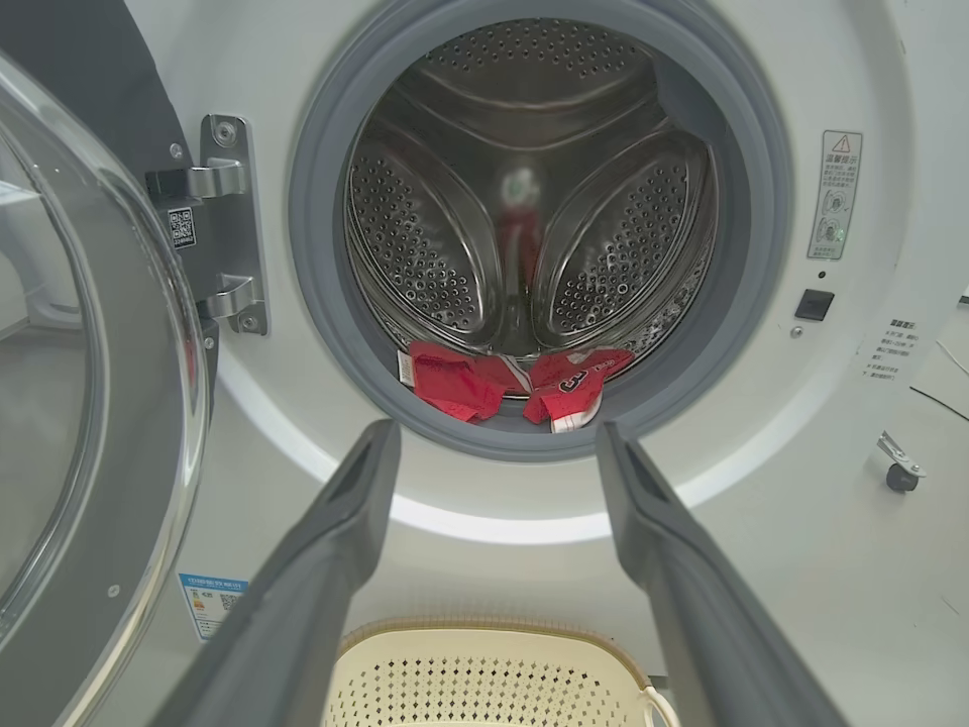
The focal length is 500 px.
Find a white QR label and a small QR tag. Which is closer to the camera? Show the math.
White QR label: pixel (841, 142), depth: about 30.0 cm
Small QR tag: pixel (181, 215), depth: about 26.7 cm
Comparison: 26.7 < 30.0
Answer: small QR tag
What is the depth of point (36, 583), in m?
0.218
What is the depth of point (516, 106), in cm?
57.6
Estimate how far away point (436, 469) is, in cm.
42.2
